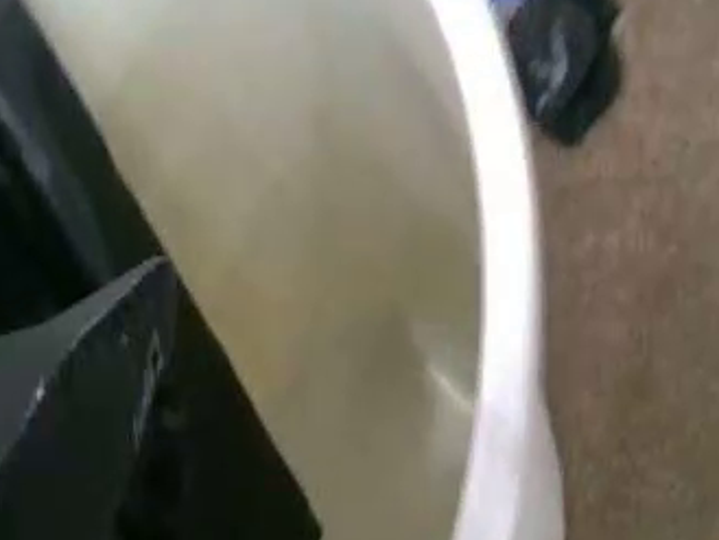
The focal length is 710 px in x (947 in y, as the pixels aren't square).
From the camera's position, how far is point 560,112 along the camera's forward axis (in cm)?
43.4

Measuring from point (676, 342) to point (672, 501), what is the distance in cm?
6.4

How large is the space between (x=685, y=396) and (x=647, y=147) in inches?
4.46

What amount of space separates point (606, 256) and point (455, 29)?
0.272 meters

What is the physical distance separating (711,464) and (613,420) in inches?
2.01

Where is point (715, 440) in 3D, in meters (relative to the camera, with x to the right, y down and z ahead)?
(0.183, 0.066, 0.354)

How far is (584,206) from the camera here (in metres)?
0.415

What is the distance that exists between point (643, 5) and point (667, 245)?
0.123m

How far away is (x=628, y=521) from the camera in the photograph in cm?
36.1

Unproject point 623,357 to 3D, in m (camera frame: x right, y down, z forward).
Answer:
(0.145, 0.036, 0.383)

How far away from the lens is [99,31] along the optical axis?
238 millimetres

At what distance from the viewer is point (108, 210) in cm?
20.9

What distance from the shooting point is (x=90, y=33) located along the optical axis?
0.237 meters

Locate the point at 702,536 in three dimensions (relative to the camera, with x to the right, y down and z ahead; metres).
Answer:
(0.171, 0.100, 0.345)

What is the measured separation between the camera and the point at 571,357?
39.5cm

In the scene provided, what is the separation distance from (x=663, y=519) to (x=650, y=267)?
10.3 cm

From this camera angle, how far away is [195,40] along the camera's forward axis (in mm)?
247

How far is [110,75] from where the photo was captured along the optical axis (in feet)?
0.810
